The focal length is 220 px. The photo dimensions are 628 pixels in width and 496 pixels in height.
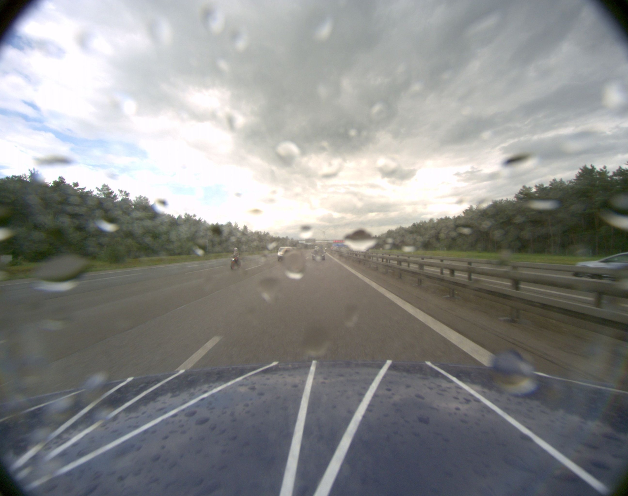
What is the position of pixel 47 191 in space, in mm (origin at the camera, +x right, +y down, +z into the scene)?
(-38363, -8453, 31547)

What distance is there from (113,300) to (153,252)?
4393 cm

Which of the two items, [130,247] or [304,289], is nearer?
[304,289]

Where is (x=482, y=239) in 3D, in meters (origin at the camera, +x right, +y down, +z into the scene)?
(52.81, -3.45, 69.84)

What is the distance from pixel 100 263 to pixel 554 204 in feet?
249

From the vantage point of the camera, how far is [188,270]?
1908 centimetres

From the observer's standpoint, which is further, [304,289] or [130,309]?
[304,289]

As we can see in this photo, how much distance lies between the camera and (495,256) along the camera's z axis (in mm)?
45263

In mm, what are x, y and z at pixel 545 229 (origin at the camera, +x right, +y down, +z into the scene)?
(50204, -4438, 47993)

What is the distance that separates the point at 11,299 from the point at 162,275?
6940 millimetres

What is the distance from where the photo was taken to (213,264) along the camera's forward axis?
85.5ft

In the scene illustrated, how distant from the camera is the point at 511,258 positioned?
1623 inches

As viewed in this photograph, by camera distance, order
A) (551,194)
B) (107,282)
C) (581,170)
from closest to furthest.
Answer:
(107,282) → (581,170) → (551,194)

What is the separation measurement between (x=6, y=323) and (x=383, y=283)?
11589 millimetres

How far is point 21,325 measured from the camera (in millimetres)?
5341

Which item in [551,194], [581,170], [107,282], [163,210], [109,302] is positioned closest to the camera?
[109,302]

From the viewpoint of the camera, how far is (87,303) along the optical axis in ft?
24.5

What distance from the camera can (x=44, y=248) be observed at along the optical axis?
2689 centimetres

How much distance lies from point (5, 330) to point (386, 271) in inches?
516

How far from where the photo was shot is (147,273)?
17.1 m

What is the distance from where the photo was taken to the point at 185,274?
15.9 metres

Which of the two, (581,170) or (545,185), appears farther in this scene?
(545,185)

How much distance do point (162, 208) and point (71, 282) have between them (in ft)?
163
